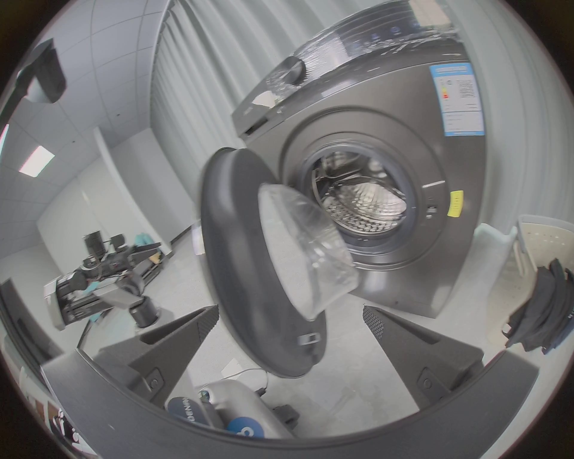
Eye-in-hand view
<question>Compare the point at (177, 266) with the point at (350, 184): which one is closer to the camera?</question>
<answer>the point at (350, 184)</answer>
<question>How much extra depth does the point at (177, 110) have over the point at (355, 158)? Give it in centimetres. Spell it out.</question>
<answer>eighty-eight centimetres</answer>
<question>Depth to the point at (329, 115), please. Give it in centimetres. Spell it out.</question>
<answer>twenty-five centimetres</answer>
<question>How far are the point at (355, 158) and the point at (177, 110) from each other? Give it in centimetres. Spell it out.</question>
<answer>two hundred twenty-six centimetres</answer>
